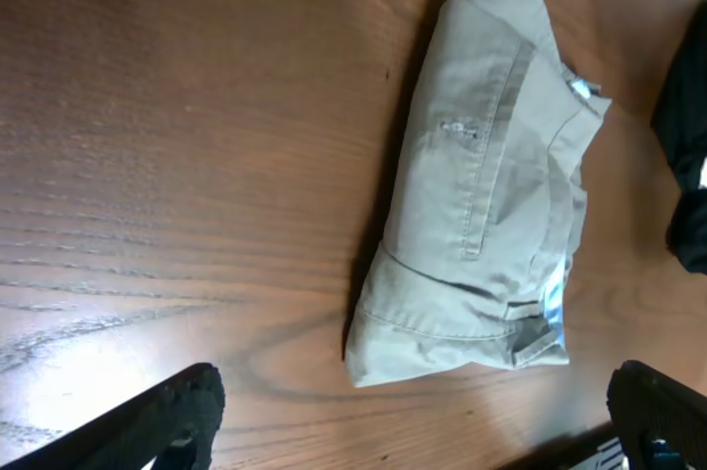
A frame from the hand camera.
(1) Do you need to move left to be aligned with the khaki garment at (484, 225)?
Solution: no
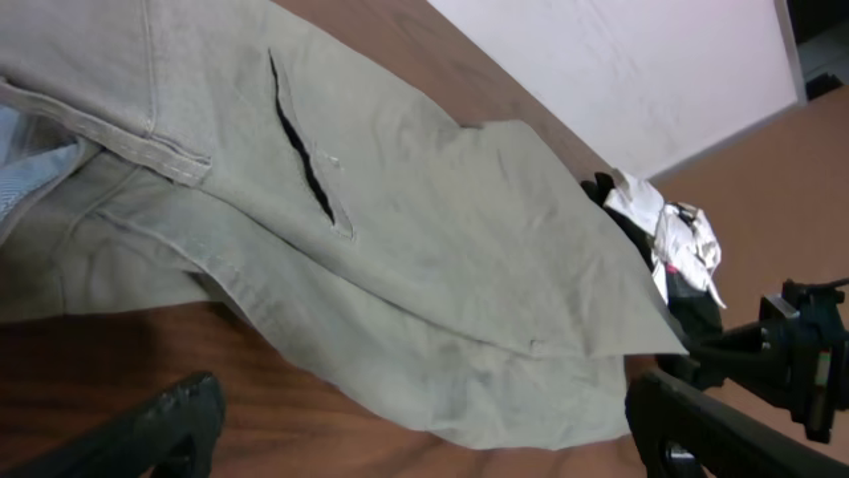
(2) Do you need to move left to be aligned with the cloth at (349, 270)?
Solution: yes
